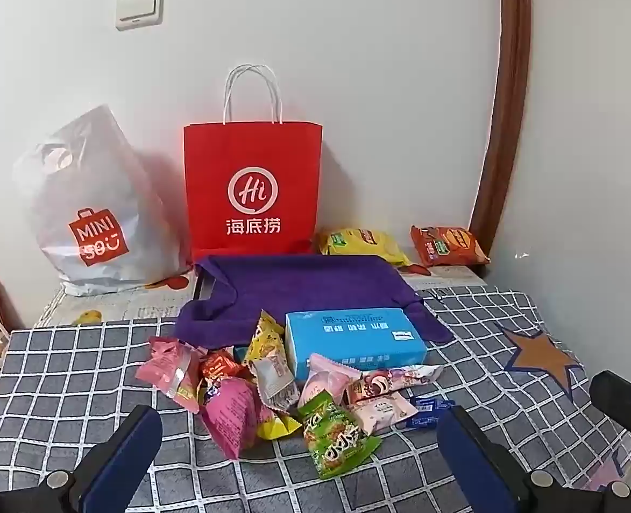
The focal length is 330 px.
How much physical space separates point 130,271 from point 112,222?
3.72 inches

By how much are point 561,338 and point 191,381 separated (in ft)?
2.332

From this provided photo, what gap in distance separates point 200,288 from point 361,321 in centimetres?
27.3

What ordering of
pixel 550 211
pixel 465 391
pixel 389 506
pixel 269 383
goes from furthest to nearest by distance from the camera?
pixel 550 211
pixel 465 391
pixel 269 383
pixel 389 506

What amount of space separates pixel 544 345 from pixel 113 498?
61.2 cm

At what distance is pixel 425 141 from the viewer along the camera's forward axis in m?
0.702

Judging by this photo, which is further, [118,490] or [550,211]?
[550,211]

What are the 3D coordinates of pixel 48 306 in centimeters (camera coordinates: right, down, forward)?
(-48.5, 6.7, 45.6)

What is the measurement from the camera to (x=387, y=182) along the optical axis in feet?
2.386

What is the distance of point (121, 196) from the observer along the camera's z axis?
1.468 feet

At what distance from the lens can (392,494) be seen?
0.778 ft

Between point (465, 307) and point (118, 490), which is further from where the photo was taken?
point (465, 307)

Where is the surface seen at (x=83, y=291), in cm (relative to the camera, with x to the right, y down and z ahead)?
(-41.7, 4.6, 48.9)

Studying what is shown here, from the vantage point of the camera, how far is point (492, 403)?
34.4 cm

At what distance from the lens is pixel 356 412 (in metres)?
0.316

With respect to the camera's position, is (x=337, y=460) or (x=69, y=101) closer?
(x=337, y=460)

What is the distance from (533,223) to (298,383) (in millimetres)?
657

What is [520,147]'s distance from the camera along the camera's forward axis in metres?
0.666

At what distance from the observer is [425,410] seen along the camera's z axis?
322 millimetres

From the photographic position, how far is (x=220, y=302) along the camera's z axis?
0.481 meters

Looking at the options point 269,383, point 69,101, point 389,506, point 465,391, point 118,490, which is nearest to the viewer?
point 118,490

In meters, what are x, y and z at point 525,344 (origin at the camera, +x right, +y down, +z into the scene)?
(0.355, 0.131, 0.460)

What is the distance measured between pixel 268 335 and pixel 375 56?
580mm
